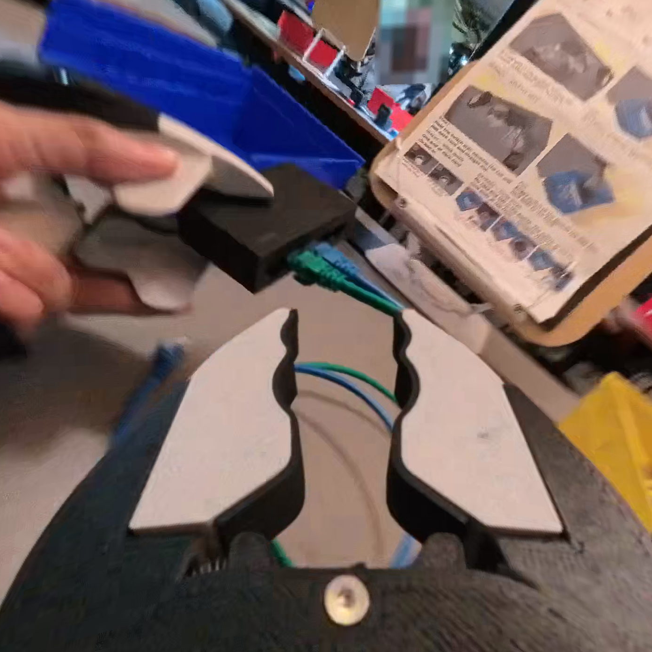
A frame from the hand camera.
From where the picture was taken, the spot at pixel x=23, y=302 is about 135 millimeters away.
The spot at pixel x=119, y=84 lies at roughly 405 millimeters from the camera.
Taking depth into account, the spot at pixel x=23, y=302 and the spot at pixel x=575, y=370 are 3917 millimeters apart.
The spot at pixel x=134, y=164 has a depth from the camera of 152 millimeters.
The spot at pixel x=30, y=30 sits 480 millimeters from the camera.
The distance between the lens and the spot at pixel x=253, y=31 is 1819 millimeters.
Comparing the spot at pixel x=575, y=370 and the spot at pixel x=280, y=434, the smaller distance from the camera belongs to the spot at pixel x=280, y=434.
